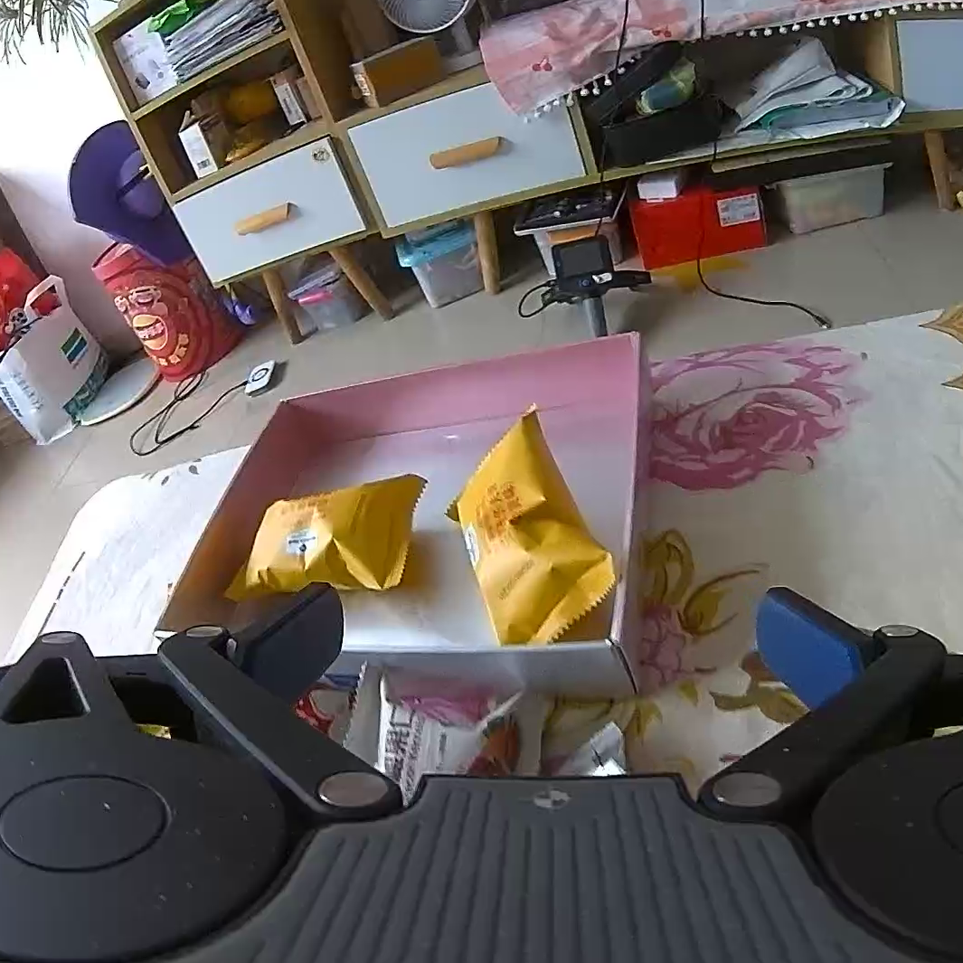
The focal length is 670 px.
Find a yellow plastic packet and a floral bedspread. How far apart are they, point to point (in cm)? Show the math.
Yellow plastic packet: pixel (539, 561), depth ≈ 27.0 cm
Floral bedspread: pixel (543, 56), depth ≈ 93.5 cm
Difference in the image plane ≈ 64.1 cm
Depth difference = 93.5 - 27.0 = 66.5 cm
Straight-line distance = sqrt(difference in the image plane^2 + depth difference^2) = sqrt(64.1^2 + 66.5^2) = 92.4 cm
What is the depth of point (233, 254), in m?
1.17
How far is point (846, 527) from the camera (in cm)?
29.7
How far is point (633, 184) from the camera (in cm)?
112.9
